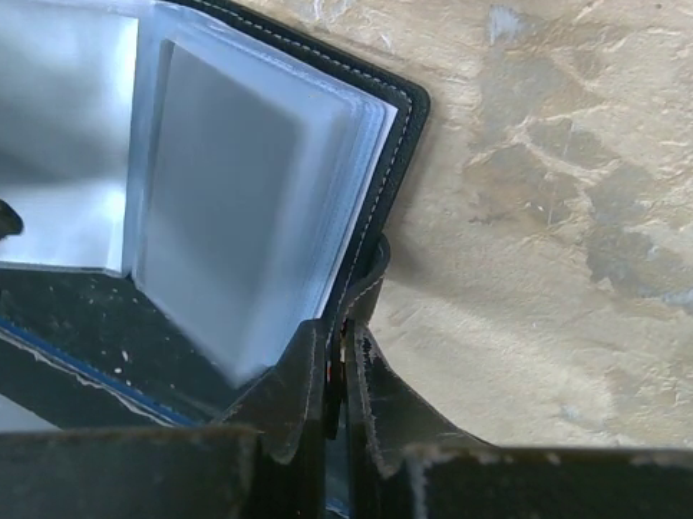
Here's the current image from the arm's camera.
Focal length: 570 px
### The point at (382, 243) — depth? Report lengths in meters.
about 0.159 meters

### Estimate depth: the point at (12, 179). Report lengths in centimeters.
about 17.5 centimeters

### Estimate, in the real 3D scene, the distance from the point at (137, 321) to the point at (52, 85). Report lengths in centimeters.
about 9.7 centimeters

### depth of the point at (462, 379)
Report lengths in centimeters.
about 18.1 centimeters

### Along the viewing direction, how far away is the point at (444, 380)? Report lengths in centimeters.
about 18.4 centimeters

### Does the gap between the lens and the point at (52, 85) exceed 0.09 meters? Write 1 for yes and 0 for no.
1

